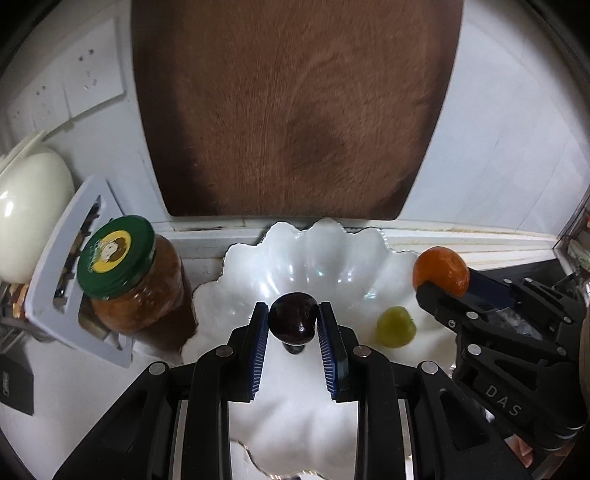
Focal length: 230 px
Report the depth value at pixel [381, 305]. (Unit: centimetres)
26.9 centimetres
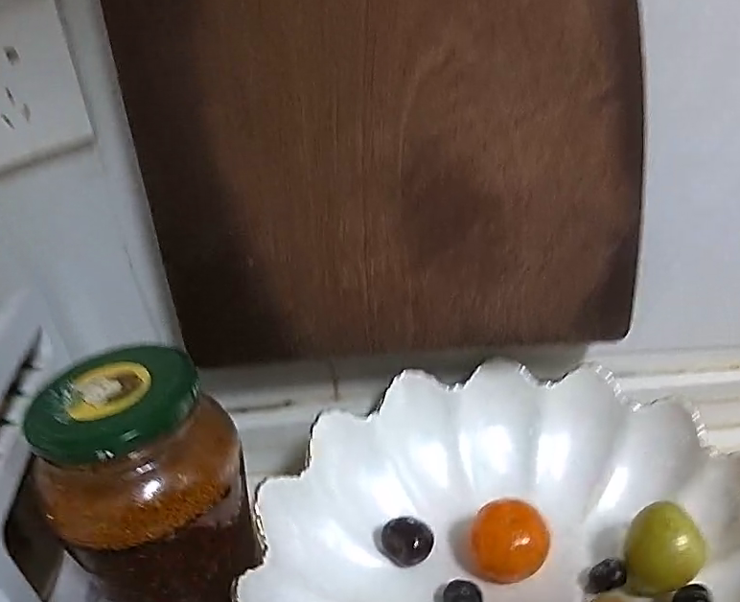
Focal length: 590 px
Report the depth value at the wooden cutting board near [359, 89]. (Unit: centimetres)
27.7 centimetres
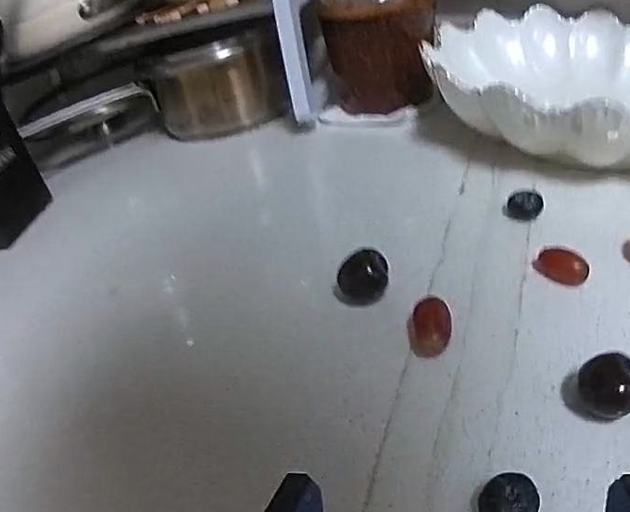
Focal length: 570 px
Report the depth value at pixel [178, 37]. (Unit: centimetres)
50.3 centimetres
